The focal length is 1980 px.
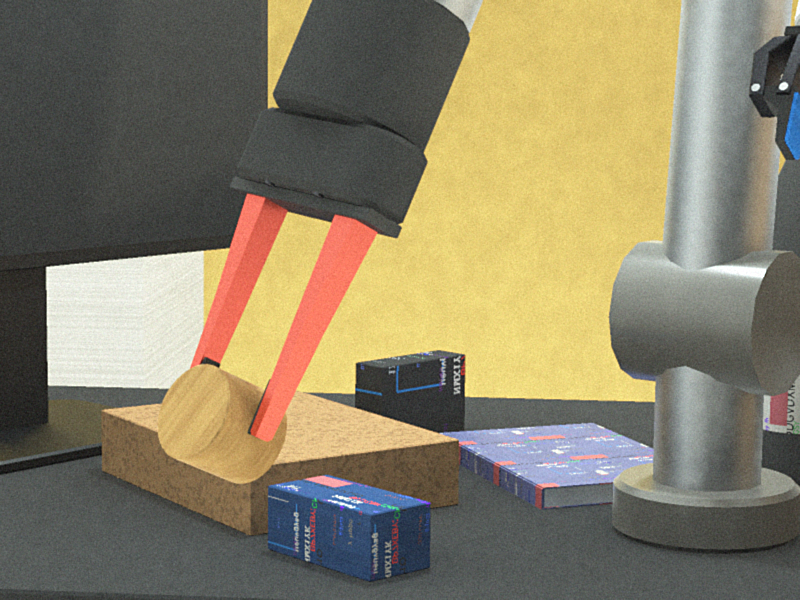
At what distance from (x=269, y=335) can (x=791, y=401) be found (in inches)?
132.92

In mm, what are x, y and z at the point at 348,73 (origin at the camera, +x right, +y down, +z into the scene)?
(-23, -100, 876)

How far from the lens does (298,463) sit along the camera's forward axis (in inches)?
50.83

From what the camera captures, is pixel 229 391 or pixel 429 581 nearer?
pixel 229 391

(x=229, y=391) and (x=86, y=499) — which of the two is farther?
(x=86, y=499)

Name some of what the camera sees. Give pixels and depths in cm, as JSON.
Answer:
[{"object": "cylinder", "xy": [217, 425], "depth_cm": 86.5}]

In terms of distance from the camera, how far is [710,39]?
1.25 meters

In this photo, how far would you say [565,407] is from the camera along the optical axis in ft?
5.67

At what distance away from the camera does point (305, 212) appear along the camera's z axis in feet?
2.99

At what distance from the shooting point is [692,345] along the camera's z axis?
4.085ft

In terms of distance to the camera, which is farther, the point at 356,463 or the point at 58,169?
the point at 58,169

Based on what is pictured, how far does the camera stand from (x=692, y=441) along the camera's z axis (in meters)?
1.26

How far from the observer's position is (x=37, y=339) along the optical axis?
1.57 m

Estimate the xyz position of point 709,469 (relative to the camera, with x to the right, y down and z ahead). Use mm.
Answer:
(197, 108, 1262)

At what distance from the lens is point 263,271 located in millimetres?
4717

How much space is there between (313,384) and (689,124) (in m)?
3.60

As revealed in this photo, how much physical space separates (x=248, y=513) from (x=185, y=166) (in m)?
0.46

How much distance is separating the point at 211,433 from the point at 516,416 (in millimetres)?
840
